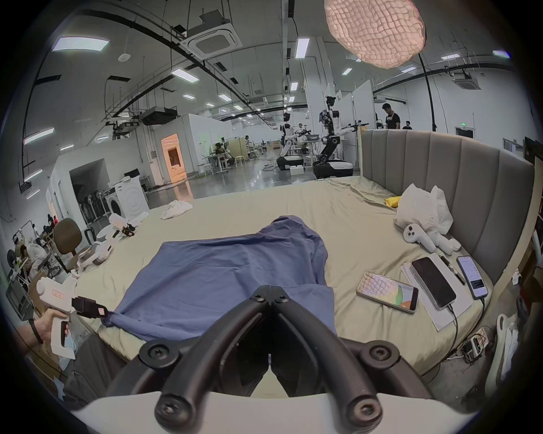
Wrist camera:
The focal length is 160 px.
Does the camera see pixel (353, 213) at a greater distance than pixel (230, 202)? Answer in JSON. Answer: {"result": false}
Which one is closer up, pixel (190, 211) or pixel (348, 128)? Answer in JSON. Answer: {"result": "pixel (190, 211)"}
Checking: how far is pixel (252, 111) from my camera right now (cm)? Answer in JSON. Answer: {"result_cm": 649.7}
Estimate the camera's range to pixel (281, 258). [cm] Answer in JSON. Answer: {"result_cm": 45.9}
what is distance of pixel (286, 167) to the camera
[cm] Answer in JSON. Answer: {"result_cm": 407.9}
